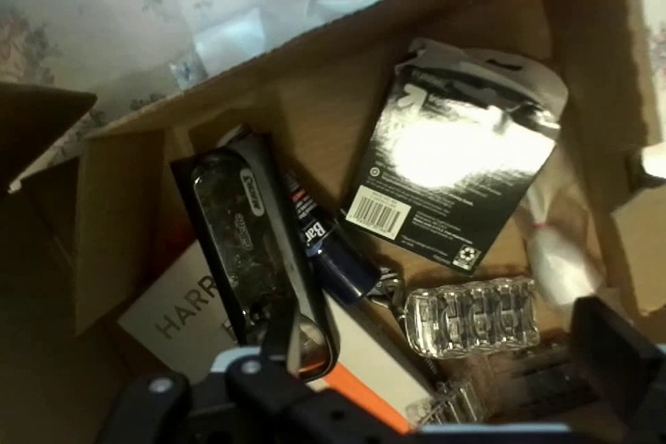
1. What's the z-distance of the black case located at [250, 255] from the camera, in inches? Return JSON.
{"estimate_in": 11.3}
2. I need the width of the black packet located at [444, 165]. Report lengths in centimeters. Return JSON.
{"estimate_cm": 9.5}
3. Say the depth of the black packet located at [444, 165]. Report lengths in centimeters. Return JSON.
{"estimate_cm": 28.5}
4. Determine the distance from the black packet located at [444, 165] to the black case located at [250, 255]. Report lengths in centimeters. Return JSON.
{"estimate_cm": 12.1}
